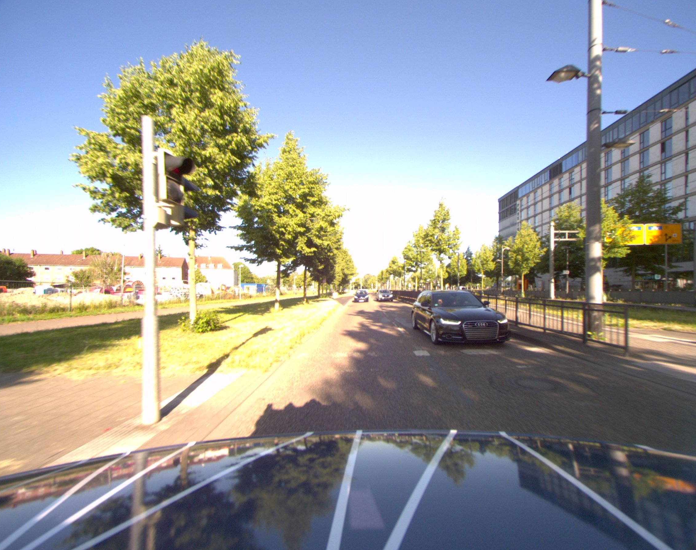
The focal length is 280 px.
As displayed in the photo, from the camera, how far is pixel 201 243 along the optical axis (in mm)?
10692

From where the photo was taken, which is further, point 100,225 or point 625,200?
point 625,200

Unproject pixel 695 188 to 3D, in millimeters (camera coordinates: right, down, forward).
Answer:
(43732, -10835, 33773)

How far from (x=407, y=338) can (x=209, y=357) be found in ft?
18.3

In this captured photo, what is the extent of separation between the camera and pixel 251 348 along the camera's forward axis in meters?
7.60

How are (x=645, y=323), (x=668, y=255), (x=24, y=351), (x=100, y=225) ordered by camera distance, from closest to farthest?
(x=24, y=351) → (x=100, y=225) → (x=645, y=323) → (x=668, y=255)

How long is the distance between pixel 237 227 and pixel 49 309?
1090 centimetres

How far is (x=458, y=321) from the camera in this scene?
745 centimetres

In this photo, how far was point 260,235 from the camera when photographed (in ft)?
57.0

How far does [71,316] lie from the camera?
51.9 ft

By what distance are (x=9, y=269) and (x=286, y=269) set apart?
80818mm

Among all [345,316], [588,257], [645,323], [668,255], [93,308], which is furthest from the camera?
[668,255]

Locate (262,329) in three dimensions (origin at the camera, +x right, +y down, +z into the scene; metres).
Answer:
(-3.65, 2.35, 11.97)

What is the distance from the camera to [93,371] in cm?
571

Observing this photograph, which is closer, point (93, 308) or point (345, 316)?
point (345, 316)

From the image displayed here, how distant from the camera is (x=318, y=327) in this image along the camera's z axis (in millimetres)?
11135

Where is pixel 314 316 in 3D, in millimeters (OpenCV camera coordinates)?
(-1927, 2478, 16467)

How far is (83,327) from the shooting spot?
42.0 feet

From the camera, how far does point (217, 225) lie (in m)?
12.5

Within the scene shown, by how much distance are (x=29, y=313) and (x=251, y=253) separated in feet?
38.5

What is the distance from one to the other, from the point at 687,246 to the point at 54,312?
52.5 m

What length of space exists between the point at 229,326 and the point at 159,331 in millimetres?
2656

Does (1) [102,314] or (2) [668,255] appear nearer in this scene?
(1) [102,314]
